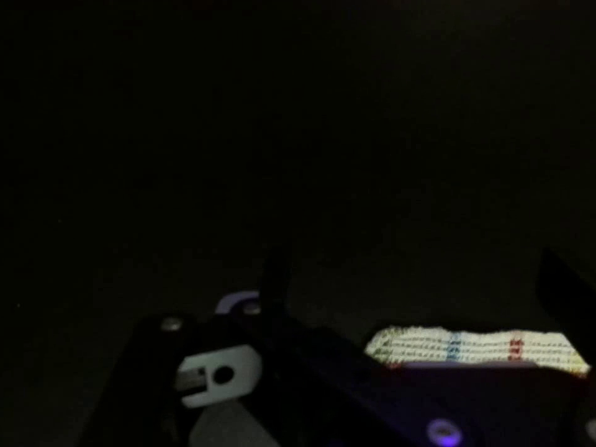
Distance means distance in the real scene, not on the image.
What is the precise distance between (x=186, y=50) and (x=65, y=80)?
2.68 inches

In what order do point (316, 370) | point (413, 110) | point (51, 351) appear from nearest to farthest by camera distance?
1. point (316, 370)
2. point (51, 351)
3. point (413, 110)

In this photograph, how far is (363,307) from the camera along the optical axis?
272mm

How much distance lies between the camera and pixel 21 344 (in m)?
0.254

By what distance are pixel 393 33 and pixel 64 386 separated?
28.0 cm

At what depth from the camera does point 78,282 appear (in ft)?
0.845

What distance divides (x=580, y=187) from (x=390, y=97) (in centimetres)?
14.2

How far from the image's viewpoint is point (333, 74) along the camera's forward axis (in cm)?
27.9

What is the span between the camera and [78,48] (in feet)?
0.877

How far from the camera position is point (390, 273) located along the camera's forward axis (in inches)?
10.83

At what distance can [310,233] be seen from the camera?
0.889 feet

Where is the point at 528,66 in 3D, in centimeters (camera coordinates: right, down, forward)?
(15.3, -10.5, 29.2)

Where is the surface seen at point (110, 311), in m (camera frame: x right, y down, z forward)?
(-0.102, 0.048, 0.258)

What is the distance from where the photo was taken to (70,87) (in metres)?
0.265

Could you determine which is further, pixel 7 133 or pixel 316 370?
pixel 7 133

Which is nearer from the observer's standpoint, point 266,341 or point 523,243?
point 266,341

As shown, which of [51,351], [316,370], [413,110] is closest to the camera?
[316,370]

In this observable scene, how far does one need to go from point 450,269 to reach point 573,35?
183mm

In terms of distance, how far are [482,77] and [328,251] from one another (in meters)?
0.152

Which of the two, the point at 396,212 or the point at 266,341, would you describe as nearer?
the point at 266,341

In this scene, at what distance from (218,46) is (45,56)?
0.094m

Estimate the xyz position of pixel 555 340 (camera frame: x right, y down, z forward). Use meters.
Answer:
(0.166, 0.076, 0.282)

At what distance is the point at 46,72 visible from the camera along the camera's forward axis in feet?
0.869
